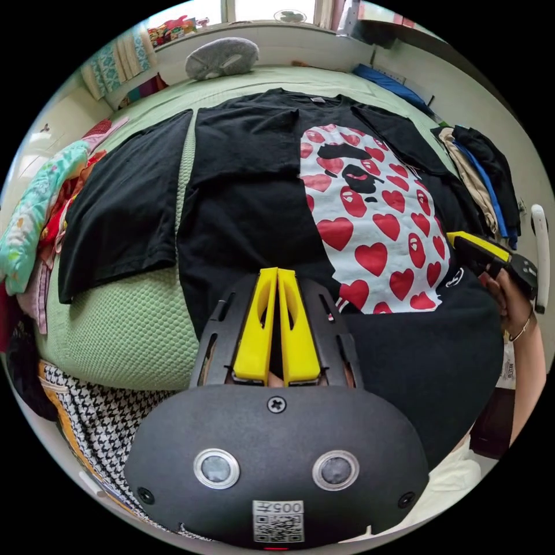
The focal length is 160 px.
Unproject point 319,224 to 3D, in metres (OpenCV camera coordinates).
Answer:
(0.045, -0.066, 0.181)

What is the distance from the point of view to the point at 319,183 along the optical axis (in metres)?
0.195

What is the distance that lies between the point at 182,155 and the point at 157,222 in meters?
0.145

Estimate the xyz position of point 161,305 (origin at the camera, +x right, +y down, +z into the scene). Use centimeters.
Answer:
(-15.1, 3.1, 16.9)

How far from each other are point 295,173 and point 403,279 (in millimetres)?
206

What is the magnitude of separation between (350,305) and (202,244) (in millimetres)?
188

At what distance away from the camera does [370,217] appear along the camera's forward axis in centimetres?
18.4

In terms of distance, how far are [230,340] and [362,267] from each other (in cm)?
16.3

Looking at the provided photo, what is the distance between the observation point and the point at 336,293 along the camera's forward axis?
0.172 metres

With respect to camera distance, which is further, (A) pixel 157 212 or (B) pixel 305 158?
(B) pixel 305 158

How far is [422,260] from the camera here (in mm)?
178

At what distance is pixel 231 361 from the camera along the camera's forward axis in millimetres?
64

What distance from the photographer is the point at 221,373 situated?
5.9 centimetres

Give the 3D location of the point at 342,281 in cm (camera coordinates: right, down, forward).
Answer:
(6.8, 0.1, 17.3)

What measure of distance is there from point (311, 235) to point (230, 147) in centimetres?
19.2

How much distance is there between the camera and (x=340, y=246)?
0.178 m

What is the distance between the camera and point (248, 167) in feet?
0.619

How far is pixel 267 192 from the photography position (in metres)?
0.190

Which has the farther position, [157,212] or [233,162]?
[233,162]

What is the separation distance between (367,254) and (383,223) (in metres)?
0.055
